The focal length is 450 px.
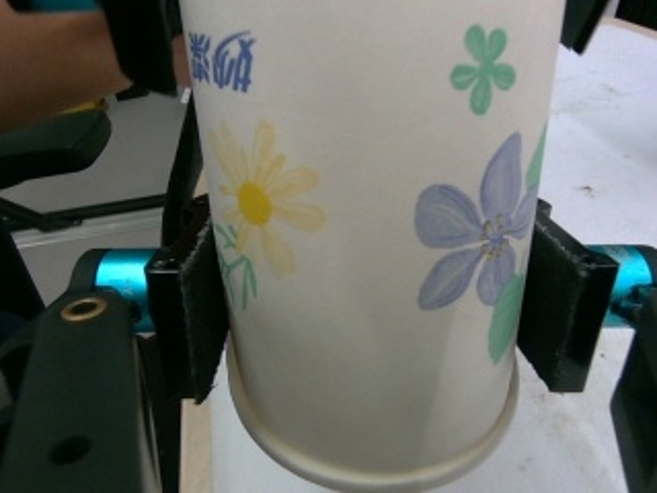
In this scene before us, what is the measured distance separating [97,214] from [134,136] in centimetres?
63.3

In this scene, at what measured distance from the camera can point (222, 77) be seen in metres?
0.06

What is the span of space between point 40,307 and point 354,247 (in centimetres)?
52.4

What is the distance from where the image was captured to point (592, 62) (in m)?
0.47

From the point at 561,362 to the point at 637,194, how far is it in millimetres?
274

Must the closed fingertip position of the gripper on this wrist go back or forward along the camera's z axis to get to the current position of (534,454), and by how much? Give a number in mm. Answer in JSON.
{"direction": "forward", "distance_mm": 64}

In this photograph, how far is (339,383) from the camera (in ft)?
0.24

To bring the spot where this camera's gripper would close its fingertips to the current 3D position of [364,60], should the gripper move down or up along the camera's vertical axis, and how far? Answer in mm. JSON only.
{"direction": "up", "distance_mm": 29}

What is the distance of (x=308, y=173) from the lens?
2.41 inches

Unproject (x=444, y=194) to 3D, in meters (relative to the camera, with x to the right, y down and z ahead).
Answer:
(0.016, -0.007, 0.062)

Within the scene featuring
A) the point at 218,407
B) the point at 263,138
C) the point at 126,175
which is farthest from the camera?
the point at 126,175

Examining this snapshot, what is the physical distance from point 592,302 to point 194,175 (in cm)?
29.0

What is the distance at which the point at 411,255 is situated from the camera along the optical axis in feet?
0.21

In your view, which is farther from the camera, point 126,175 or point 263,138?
point 126,175

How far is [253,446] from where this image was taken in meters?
0.19

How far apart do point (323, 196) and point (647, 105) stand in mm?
439

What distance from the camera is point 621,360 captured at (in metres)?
0.20

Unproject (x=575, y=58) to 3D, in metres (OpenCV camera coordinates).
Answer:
(0.266, -0.203, 0.478)

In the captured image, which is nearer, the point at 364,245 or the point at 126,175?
the point at 364,245

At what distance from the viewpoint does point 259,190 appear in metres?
0.07

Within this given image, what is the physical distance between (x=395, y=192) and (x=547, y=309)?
0.04m

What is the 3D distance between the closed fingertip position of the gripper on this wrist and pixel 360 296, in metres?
0.04

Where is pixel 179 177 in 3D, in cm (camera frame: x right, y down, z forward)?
(-10.9, -5.0, 32.6)

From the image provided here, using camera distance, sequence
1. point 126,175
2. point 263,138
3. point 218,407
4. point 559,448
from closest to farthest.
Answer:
1. point 263,138
2. point 559,448
3. point 218,407
4. point 126,175

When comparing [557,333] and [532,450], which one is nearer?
[557,333]

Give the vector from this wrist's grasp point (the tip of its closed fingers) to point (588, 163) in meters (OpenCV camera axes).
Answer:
(0.182, -0.067, 0.214)

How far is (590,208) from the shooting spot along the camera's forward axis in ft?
0.94
